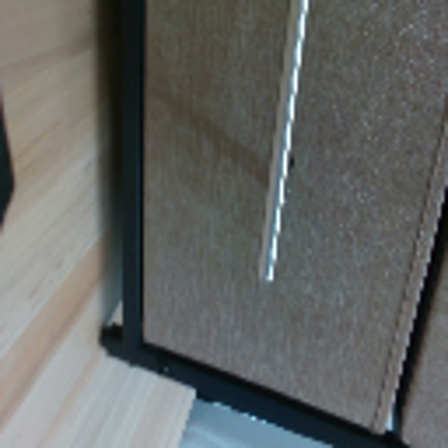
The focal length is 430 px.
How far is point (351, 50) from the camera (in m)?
0.255
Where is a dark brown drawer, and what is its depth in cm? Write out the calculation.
Pixel: (211, 194)
Opposite edges: (145, 215), (418, 215)
Apparent span = 418 − 145 = 273 px
Physical span ≈ 18.5 cm
Distance from the camera = focal length × physical span / apparent span = 430 × 18.5 / 273 = 29.1 cm
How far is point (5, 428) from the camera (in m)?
0.257
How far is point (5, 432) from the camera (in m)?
0.257
